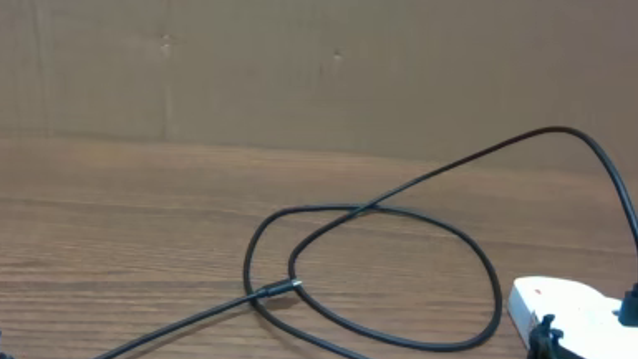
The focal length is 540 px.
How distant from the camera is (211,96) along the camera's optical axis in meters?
0.613

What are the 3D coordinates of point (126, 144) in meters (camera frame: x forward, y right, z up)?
(0.611, -0.226, 0.041)

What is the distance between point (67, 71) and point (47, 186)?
16.2 centimetres

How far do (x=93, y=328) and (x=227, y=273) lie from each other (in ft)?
0.349

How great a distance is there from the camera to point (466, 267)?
17.83 inches

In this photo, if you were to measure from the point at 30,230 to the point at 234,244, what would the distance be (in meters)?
0.177

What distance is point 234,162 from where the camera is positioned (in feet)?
1.939

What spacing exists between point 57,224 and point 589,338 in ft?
1.324

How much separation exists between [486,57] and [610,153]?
7.36 inches

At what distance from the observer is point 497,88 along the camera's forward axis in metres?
0.610

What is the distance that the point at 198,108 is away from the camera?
619 millimetres

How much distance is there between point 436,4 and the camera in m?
0.572

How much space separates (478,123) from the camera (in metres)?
0.626

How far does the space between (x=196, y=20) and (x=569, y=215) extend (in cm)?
43.0

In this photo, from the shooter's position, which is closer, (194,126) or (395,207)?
(395,207)

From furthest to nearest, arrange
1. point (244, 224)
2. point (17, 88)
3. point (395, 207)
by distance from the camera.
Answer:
point (17, 88)
point (395, 207)
point (244, 224)

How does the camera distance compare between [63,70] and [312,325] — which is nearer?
[312,325]

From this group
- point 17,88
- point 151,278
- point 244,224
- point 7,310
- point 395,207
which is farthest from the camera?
point 17,88

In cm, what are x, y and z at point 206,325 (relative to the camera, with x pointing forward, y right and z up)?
(36.0, -7.7, -9.9)

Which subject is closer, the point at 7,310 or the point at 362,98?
the point at 7,310

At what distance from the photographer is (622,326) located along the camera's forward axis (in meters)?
0.309

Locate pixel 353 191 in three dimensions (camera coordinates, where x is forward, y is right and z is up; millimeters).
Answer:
(552, 33, -12)

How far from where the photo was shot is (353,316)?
0.383m
